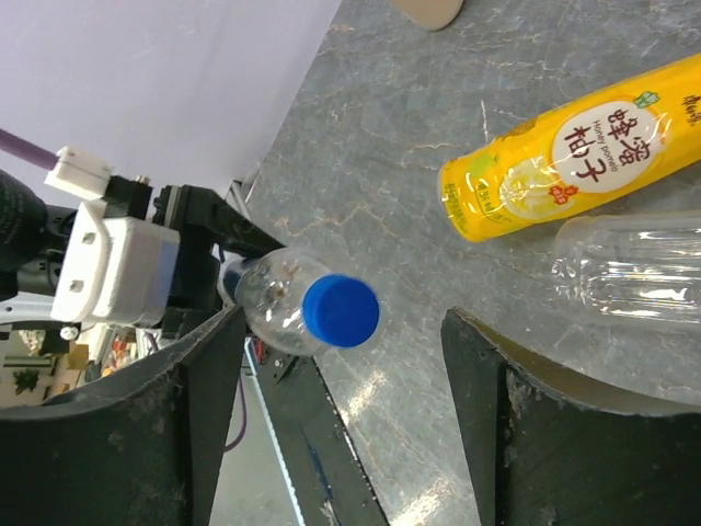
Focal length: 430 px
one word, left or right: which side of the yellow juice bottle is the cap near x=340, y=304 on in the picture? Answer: left
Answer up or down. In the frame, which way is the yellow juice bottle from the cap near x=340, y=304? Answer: up
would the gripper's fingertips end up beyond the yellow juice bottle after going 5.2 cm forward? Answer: No.
